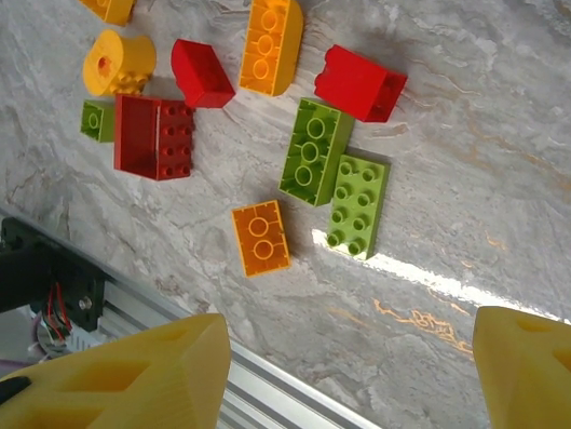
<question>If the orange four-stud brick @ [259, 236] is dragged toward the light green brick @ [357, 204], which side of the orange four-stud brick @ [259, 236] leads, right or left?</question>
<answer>right</answer>
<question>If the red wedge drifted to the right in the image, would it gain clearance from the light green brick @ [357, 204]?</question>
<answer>no</answer>
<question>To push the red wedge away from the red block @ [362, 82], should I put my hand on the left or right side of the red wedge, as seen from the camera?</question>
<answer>right</answer>
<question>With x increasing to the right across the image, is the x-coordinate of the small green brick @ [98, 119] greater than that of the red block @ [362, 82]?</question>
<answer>no</answer>
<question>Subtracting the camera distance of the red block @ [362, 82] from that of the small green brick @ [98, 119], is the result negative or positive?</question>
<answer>positive</answer>
